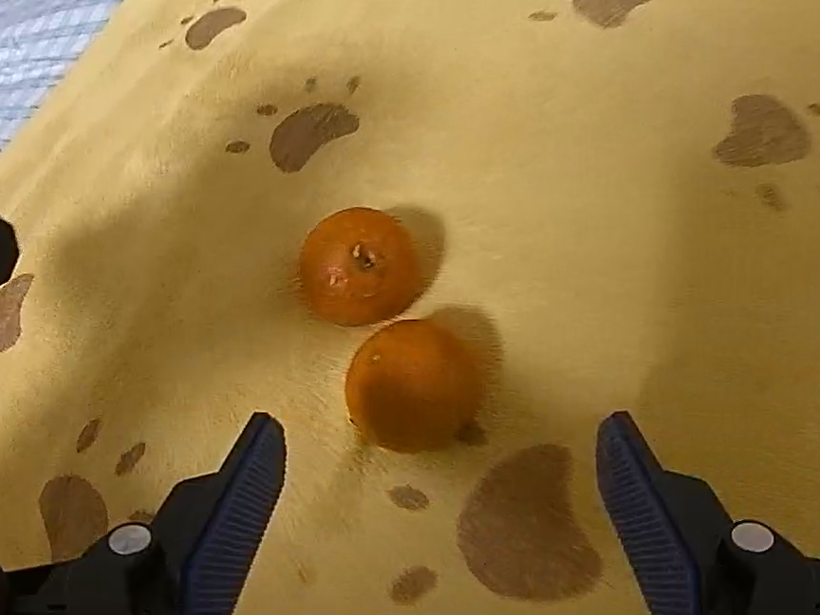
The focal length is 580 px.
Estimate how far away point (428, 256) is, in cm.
19.7
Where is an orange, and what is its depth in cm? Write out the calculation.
Location: (412, 383)
Opposite edges: (363, 436), (459, 340)
Size in the image = √((459 − 363)² + (436 − 340)²) = 136 px
Physical size ≈ 3.7 cm
Distance = focal length × physical size / size in the image = 580 × 3.7 / 136 = 15.8 cm
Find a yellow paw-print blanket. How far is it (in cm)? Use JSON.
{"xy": [781, 186], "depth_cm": 17.6}
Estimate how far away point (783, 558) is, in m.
0.064
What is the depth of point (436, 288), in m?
0.190
